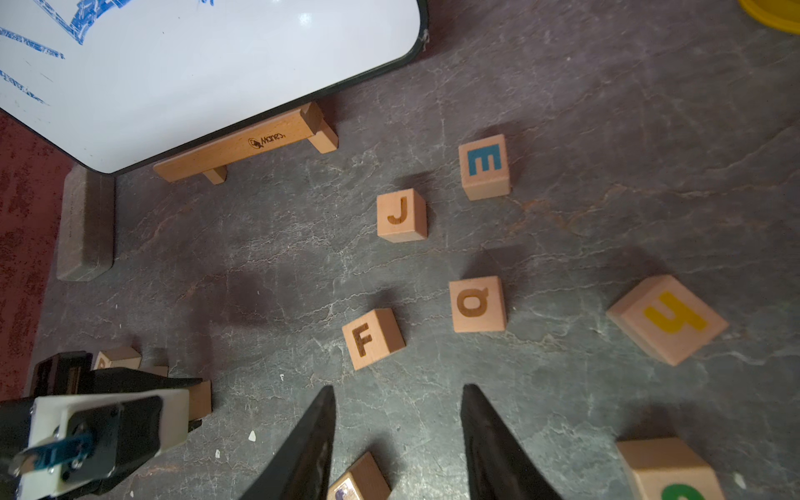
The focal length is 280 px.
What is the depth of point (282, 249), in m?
0.277
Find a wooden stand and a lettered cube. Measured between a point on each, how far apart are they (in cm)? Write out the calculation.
Wooden stand: pixel (301, 123), depth ≈ 21.4 cm
Lettered cube: pixel (476, 296), depth ≈ 16.9 cm
Gap across the image ≈ 16.7 cm
Depth gap = 21.4 - 16.9 = 4.5 cm
Distance = sqrt(gap across the image^2 + depth gap^2) = sqrt(16.7^2 + 4.5^2) = 17.3 cm
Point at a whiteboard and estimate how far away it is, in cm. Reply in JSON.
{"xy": [126, 78], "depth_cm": 23.0}
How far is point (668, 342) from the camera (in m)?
0.132
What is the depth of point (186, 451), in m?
0.286
